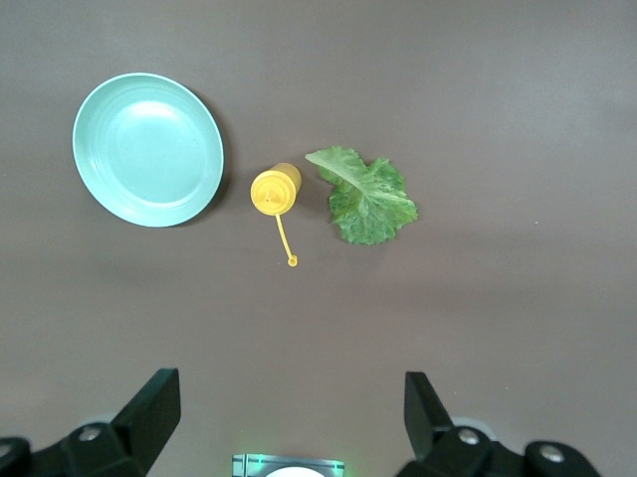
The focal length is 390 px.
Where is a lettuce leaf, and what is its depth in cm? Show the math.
Pixel: (370, 204)
Opposite edges: (347, 149), (386, 239)
Apparent span = sqrt((386 - 347)^2 + (239 - 149)^2) = 98 px
True span ≈ 13.9 cm
Depth = focal length * true span / apparent span = 390 * 13.9 / 98 = 55.3 cm
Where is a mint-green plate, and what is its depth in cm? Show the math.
Pixel: (146, 139)
Opposite edges: (148, 74), (148, 226)
Apparent span = 226 - 74 = 152 px
True span ≈ 20.0 cm
Depth = focal length * true span / apparent span = 390 * 20.0 / 152 = 51.3 cm
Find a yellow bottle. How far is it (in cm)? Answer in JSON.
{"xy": [275, 188], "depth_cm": 39.1}
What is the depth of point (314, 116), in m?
0.516
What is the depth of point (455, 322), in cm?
59.7
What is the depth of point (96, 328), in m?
0.605
